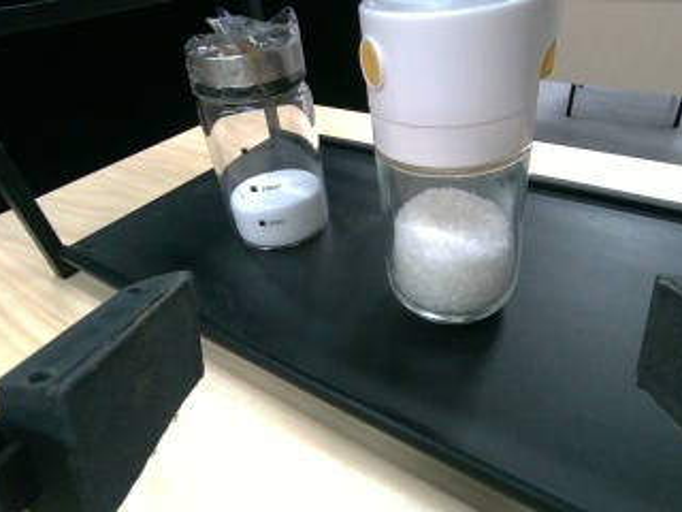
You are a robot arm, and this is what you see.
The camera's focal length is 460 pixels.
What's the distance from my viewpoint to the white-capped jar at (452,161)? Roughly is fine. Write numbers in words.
Six inches
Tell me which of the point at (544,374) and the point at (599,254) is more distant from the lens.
The point at (599,254)
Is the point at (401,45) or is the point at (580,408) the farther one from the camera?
The point at (580,408)
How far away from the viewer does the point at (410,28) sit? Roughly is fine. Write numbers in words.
Five inches
